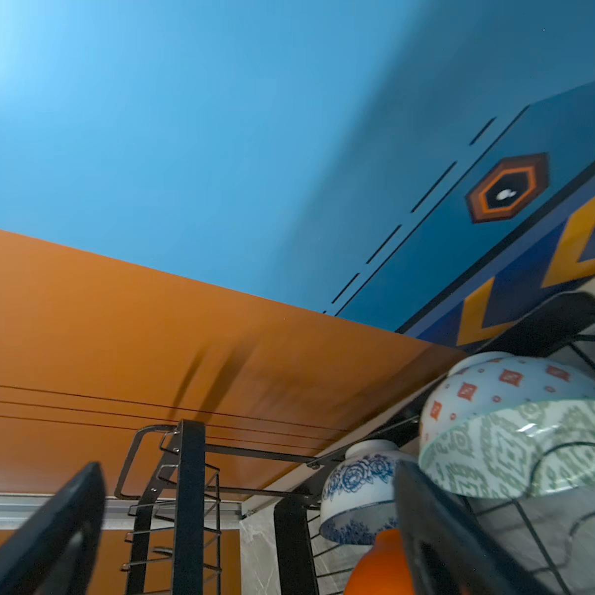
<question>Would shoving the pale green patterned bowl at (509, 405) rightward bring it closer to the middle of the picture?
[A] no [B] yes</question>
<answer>A</answer>
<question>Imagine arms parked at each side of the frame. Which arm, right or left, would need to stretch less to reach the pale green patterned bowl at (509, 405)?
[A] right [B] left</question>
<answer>A</answer>
